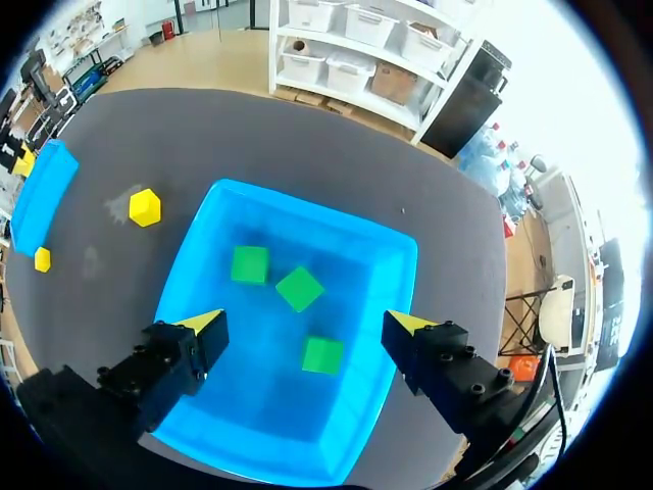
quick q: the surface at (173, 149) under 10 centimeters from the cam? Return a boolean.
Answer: False
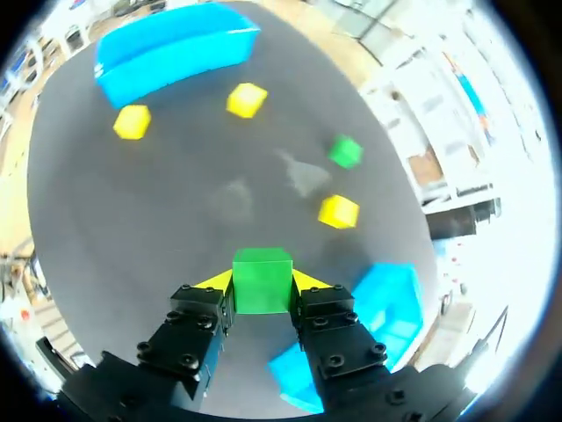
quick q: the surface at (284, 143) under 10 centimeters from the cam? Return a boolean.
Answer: False
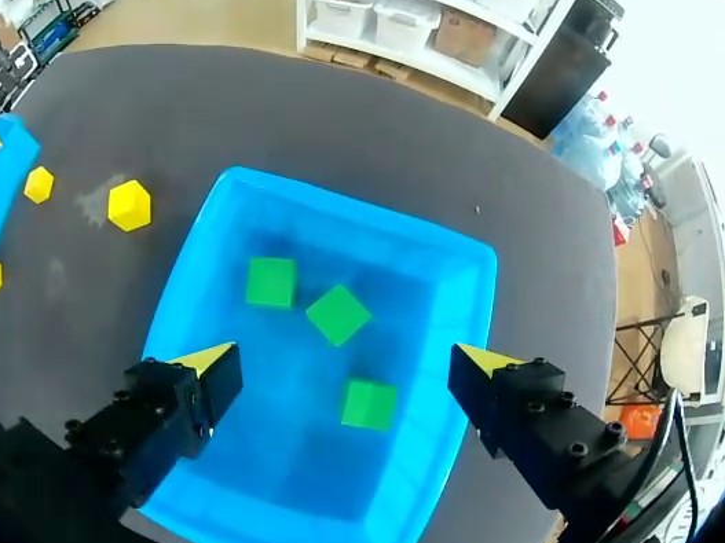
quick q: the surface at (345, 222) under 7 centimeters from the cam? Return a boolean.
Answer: False
